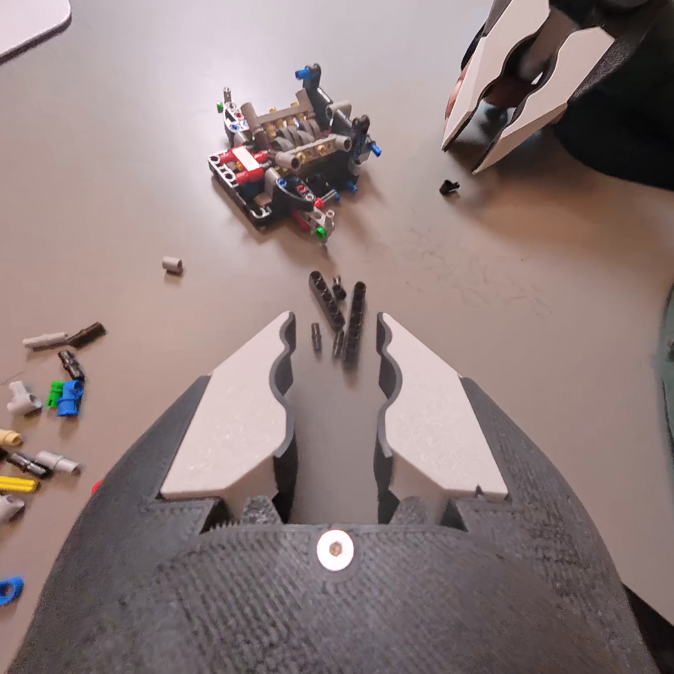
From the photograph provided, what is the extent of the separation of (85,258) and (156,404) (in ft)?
0.30

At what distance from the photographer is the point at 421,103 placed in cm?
27.7

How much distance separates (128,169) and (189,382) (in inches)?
5.64

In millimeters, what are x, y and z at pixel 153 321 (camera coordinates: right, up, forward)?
(-98, 8, 162)

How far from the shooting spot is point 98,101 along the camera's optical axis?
20.5 centimetres

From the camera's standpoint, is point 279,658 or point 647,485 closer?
point 279,658

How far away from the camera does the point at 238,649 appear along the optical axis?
3.9cm

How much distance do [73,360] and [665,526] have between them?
1.128ft

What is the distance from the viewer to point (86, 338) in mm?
151

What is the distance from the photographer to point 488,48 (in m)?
0.20

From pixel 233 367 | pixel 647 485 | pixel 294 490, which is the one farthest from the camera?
pixel 647 485

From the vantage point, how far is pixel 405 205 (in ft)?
0.75

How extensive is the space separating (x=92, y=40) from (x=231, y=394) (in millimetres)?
303

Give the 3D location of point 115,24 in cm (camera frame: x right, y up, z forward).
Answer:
(-16.6, 23.2, 23.2)

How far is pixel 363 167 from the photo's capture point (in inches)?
9.24

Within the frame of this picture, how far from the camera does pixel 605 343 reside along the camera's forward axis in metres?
0.22

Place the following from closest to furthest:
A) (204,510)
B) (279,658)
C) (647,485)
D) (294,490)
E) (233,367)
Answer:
1. (279,658)
2. (204,510)
3. (233,367)
4. (294,490)
5. (647,485)

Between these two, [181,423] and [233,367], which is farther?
[233,367]

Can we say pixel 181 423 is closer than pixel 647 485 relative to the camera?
Yes

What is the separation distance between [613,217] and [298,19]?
340 millimetres

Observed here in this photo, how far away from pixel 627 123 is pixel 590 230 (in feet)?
0.41

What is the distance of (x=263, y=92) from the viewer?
0.789 feet

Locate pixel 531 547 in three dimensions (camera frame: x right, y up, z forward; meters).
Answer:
(0.035, -0.038, 0.053)
